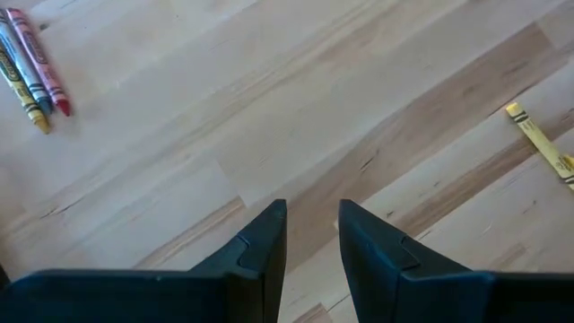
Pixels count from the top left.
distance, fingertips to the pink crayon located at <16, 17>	27.6cm
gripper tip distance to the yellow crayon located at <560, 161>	23.2cm
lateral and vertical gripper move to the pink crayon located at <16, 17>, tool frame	left 21.8cm; up 8.5cm
